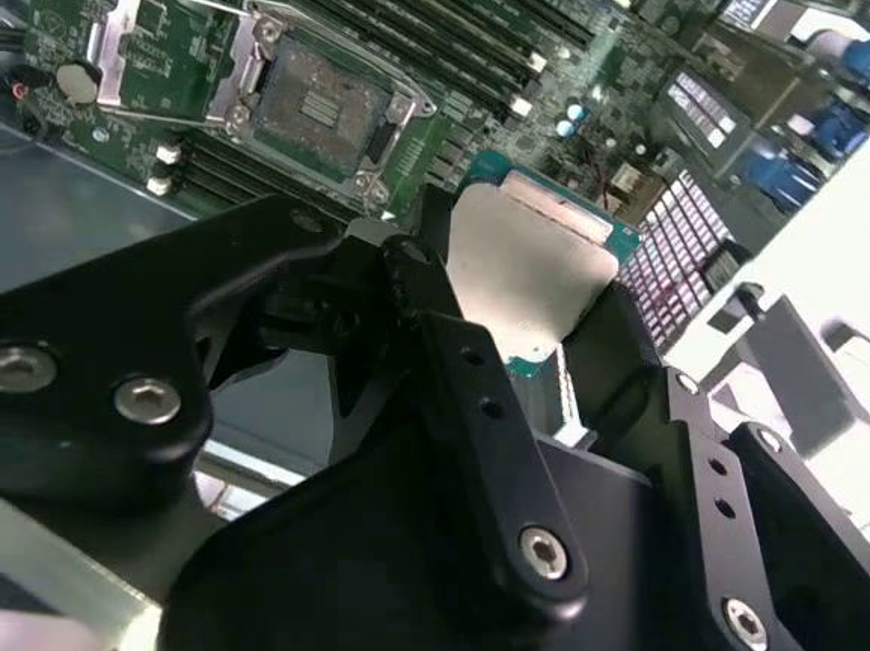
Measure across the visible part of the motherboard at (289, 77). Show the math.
Actual size ≈ 31.6 cm
Edges: (49, 77), (667, 77)
Size in pixels = 667 - 49 = 618 px
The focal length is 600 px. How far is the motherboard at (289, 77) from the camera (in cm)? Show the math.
Distance from the camera = focal length · actual size / size in pixels = 600 · 31.6 / 618 = 30.7 cm
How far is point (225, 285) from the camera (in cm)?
8.4
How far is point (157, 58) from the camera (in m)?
0.30
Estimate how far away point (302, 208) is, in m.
0.11
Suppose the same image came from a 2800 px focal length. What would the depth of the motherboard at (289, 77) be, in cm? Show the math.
Distance from the camera = focal length · actual size / size in pixels = 2800 · 31.6 / 618 = 143.2 cm
